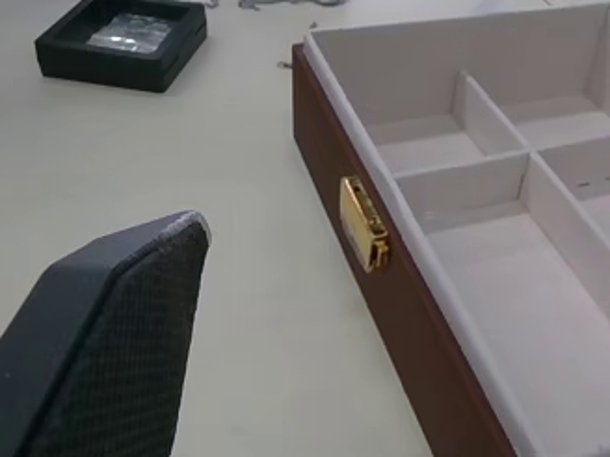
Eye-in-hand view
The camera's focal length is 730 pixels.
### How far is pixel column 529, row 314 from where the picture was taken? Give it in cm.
About 27 centimeters.

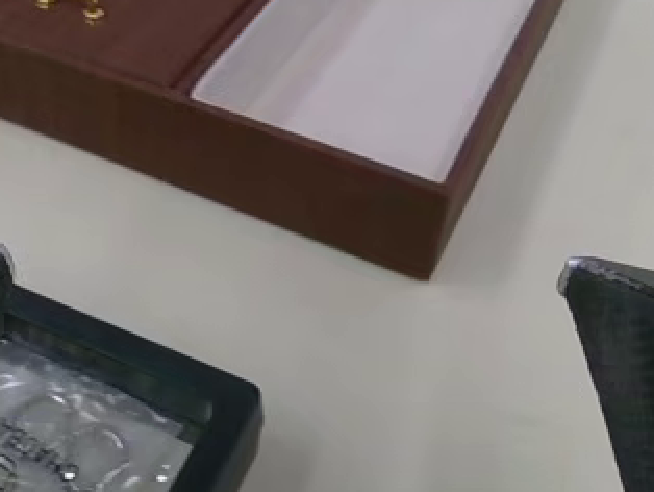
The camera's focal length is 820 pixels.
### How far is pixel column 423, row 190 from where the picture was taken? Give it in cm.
About 18 centimeters.

